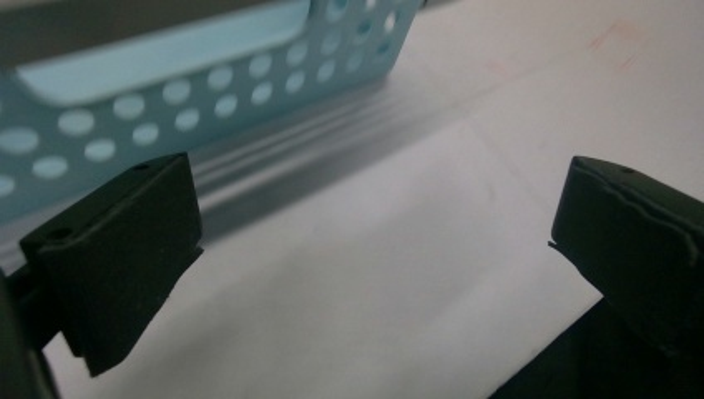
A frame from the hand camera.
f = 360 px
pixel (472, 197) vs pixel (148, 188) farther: pixel (472, 197)
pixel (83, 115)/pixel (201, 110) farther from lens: pixel (201, 110)
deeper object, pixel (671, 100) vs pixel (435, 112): pixel (671, 100)
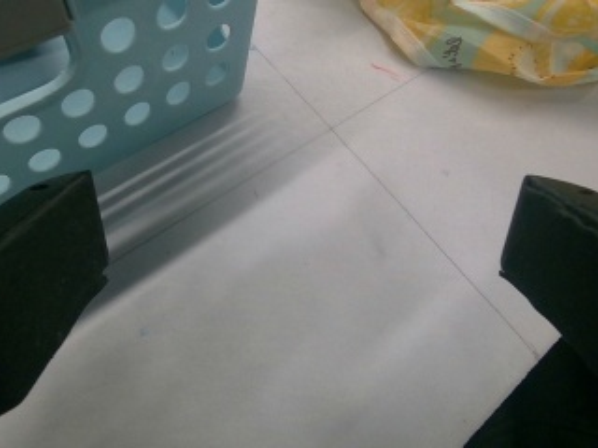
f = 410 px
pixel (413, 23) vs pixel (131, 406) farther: pixel (413, 23)
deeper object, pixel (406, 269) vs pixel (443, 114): pixel (443, 114)
